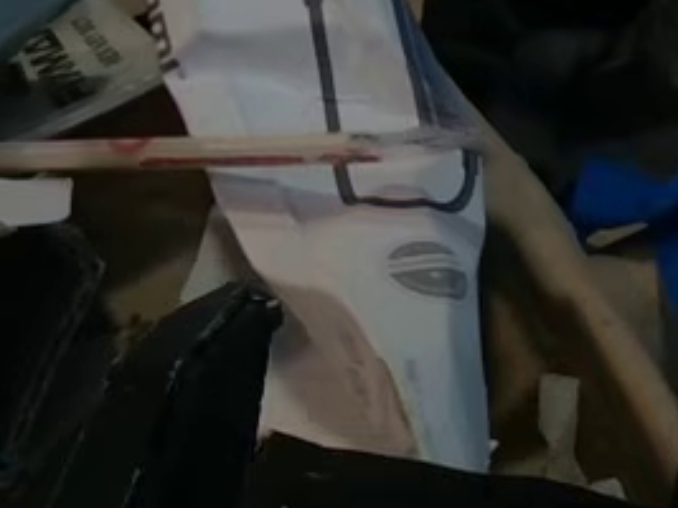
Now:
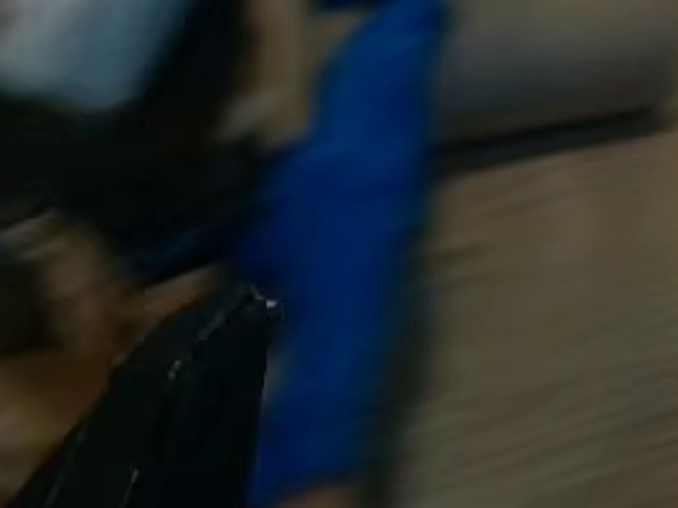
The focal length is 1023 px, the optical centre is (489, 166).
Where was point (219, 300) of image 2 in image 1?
on the gripper
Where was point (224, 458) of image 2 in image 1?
on the gripper
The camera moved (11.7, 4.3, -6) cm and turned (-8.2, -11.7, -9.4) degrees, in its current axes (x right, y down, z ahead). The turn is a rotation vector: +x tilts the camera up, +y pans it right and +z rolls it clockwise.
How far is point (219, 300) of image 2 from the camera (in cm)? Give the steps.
Same point in image 1: it moves with the camera, so can't triangulate
Depth ~ 9.7 cm
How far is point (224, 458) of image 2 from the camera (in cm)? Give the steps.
Same point in image 1: it moves with the camera, so can't triangulate
Depth ~ 8.8 cm
